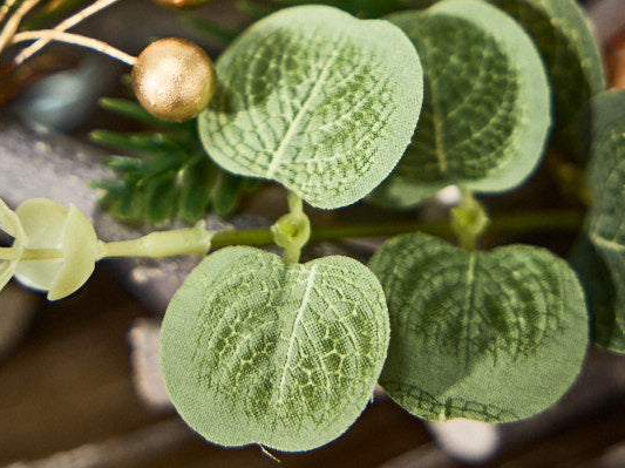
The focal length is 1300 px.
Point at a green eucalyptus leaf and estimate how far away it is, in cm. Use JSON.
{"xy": [273, 347], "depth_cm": 17.1}
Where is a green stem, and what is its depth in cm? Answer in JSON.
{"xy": [412, 226], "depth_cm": 19.2}
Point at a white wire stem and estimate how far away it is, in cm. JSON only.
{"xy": [4, 7], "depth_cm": 20.0}
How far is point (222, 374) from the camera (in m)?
0.169
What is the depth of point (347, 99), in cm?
17.8
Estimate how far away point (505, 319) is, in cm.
17.7
